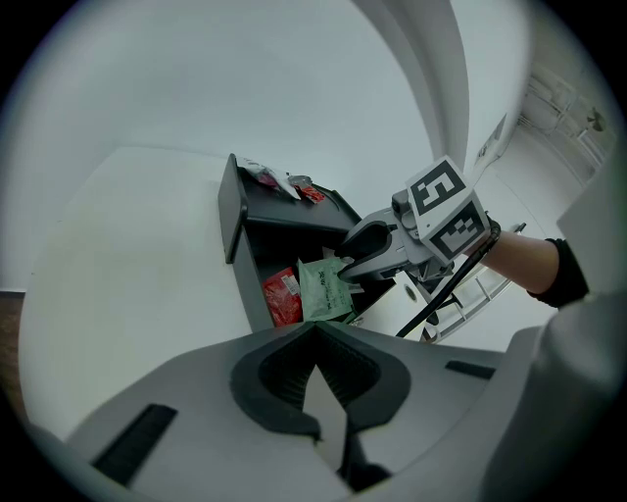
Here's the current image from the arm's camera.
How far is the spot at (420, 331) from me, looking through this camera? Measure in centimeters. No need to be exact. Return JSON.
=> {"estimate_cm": 29}
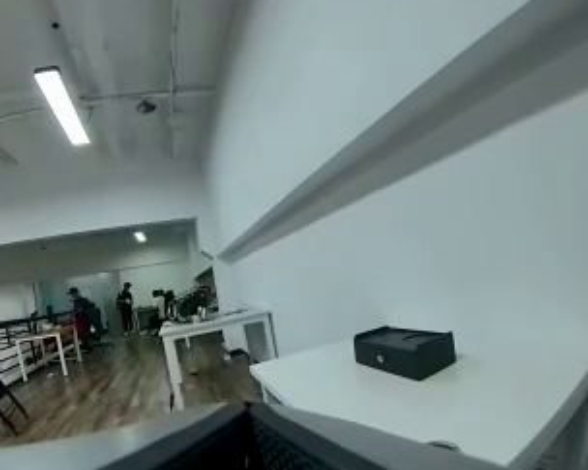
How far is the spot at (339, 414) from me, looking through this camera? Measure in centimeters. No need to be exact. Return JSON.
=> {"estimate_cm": 54}
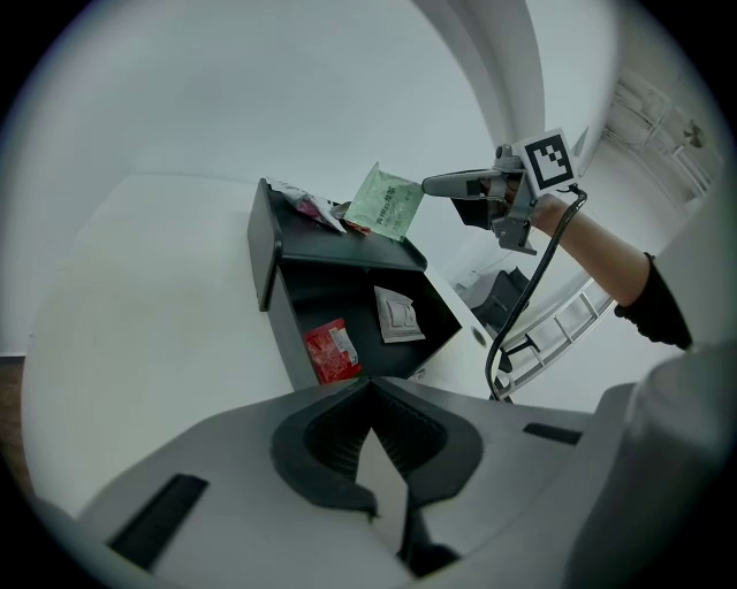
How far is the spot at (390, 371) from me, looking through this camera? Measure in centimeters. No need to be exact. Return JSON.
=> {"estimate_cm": 19}
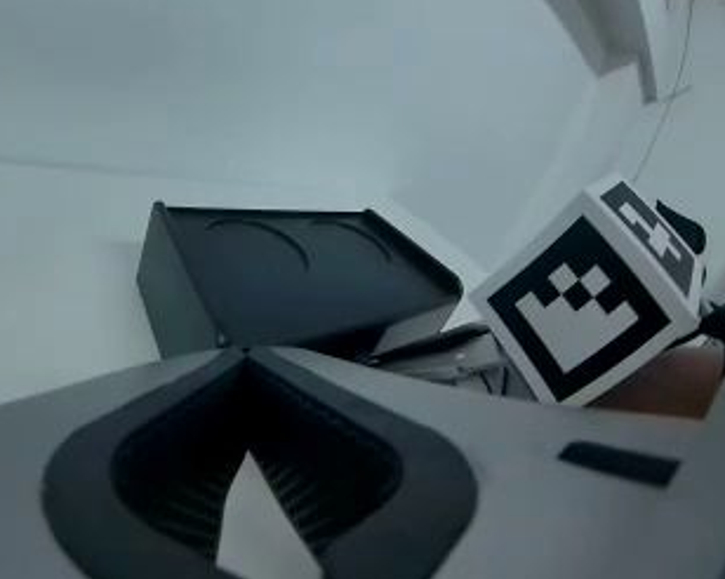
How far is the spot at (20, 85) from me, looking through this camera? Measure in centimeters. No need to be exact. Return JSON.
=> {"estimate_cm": 21}
